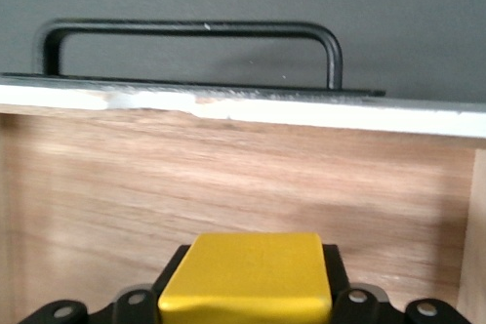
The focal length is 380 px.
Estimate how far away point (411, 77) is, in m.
0.30
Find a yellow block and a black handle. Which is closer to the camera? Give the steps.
Yellow block: pixel (245, 303), depth ≈ 10.3 cm
Black handle: pixel (59, 29), depth ≈ 20.1 cm
Compare the depths: 10.3 < 20.1
Closer: yellow block
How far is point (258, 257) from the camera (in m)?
0.13
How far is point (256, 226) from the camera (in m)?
0.24
